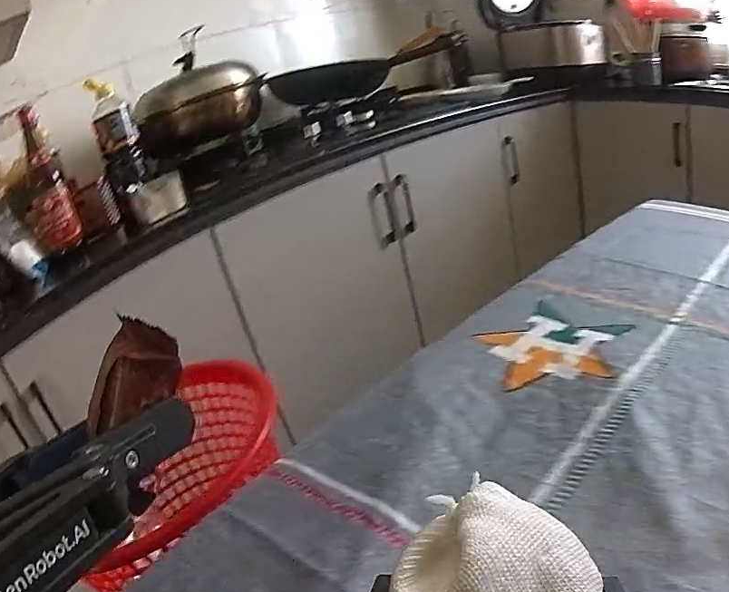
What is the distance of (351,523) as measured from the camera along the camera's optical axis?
239mm

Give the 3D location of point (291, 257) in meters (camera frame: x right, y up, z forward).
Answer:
(-0.132, 0.073, 1.001)

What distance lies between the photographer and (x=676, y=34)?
1.41m

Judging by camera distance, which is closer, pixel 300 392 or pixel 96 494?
pixel 96 494

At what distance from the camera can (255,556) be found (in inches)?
9.39

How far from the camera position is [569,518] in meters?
0.21

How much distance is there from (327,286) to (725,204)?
1.06 m

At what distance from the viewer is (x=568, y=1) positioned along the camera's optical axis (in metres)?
1.86

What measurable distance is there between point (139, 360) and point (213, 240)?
0.74 m

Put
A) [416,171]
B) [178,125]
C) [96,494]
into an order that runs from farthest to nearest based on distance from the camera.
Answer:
[416,171], [178,125], [96,494]

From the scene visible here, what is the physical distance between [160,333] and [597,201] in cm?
162.3

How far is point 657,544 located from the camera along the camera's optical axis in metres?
0.18

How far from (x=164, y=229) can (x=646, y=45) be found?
4.271 feet

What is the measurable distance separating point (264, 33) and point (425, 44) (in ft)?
1.63

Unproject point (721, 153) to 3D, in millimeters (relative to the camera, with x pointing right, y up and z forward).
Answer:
(892, 438, 1228)

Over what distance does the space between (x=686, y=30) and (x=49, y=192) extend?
173.9 cm

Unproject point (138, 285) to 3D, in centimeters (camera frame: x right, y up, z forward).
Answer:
(-35.0, 3.5, 81.5)

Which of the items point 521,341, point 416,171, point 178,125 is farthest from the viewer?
point 416,171

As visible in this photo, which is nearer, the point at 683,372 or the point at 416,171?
the point at 683,372

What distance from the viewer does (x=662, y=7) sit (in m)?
1.46

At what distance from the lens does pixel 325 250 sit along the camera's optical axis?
104.7cm

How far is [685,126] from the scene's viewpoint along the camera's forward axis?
4.211ft

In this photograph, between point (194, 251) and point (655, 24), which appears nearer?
point (194, 251)
